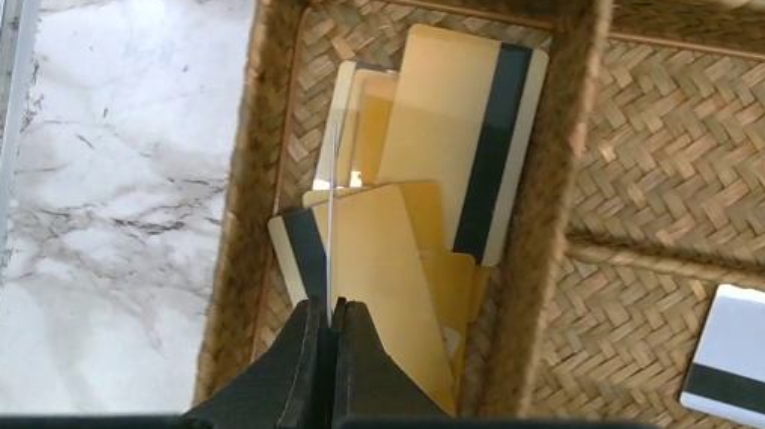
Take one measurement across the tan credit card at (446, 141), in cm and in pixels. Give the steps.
Real size ≈ 5.4 cm
Endpoints: (388, 128), (523, 160)
Size in the image = √((523 - 388)² + (160 - 128)²) = 139 px
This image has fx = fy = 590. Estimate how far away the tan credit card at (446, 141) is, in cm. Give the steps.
Depth = focal length · real size / size in the image = 590 · 5.4 / 139 = 22.9 cm
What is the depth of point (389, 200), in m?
0.230
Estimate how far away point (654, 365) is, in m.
0.240
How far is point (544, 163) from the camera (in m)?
0.205
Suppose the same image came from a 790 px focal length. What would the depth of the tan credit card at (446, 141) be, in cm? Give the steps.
Depth = focal length · real size / size in the image = 790 · 5.4 / 139 = 30.7 cm
